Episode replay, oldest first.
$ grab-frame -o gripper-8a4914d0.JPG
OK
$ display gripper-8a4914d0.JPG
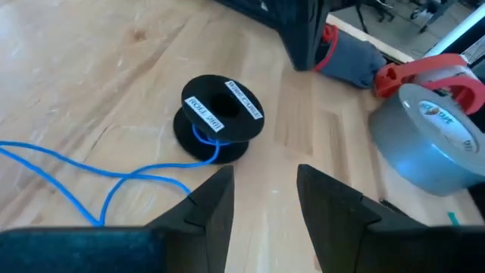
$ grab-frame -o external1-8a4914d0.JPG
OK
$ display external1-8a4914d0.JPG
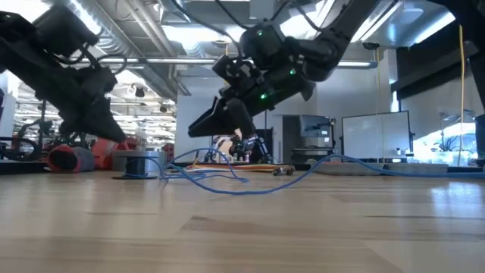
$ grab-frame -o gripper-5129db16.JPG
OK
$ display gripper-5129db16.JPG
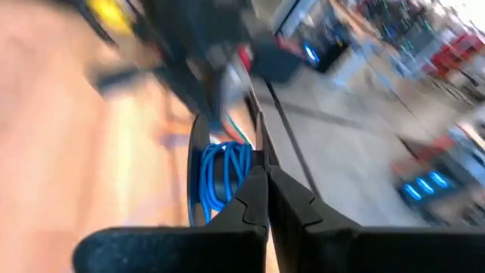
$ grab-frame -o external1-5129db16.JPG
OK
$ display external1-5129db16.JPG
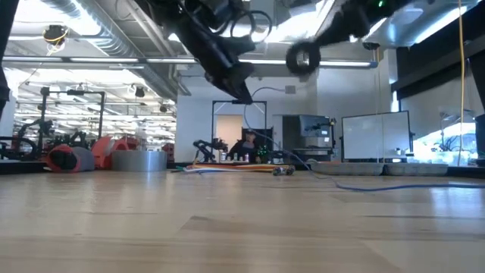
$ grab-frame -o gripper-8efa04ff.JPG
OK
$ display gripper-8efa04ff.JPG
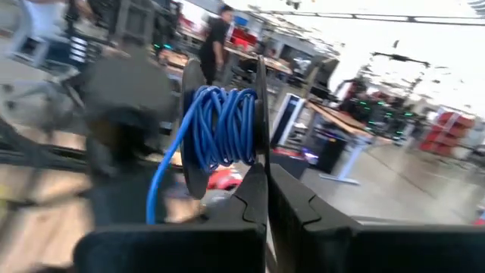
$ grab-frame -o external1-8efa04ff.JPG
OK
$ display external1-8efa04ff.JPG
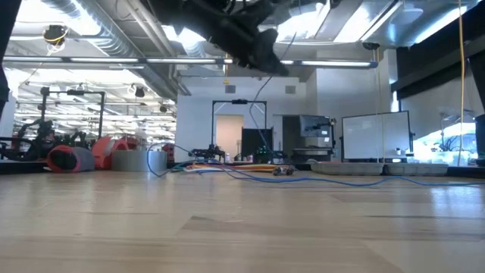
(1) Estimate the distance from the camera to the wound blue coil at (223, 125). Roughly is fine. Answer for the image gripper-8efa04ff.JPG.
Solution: 12 cm
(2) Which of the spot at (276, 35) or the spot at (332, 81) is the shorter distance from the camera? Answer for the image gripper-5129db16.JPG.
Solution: the spot at (276, 35)
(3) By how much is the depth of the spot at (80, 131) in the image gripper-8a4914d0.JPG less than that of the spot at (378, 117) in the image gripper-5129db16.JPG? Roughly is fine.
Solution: 328 cm
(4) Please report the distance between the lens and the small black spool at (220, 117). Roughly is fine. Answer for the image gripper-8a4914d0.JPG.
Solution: 18 cm
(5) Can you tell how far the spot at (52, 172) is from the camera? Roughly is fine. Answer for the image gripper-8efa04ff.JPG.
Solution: 56 cm
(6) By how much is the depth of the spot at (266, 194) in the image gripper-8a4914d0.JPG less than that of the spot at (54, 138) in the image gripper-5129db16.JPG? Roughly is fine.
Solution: 14 cm
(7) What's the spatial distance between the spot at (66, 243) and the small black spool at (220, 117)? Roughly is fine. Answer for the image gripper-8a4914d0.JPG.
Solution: 15 cm
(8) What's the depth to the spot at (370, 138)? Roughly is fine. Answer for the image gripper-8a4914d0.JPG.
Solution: 30 cm
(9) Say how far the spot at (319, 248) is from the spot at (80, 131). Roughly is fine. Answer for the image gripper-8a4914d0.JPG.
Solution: 17 cm
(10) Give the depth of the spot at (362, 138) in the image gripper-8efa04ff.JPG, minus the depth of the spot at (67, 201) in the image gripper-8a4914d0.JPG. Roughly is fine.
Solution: 291 cm
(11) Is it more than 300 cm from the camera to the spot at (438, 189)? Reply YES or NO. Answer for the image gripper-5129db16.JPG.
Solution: NO
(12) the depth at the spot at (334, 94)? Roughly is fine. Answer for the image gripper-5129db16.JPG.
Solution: 322 cm
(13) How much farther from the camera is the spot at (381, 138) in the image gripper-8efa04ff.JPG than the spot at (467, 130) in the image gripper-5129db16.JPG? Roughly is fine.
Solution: 101 cm
